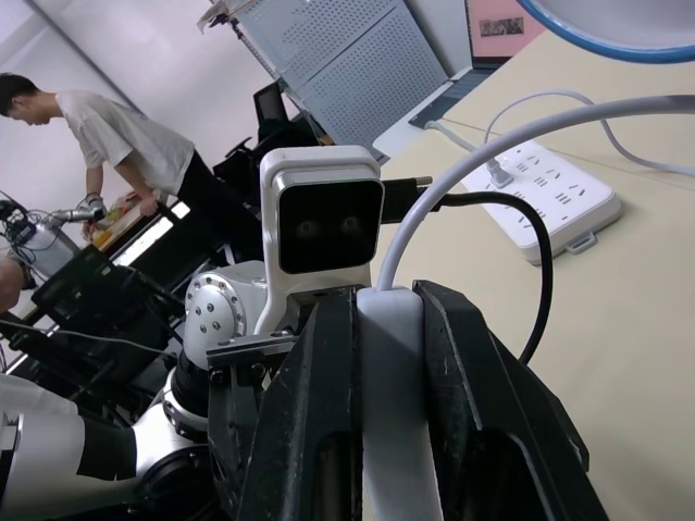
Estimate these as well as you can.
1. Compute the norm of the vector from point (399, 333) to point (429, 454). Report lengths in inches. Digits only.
1.0
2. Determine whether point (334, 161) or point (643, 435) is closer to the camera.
point (334, 161)
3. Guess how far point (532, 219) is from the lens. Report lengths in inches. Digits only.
8.9
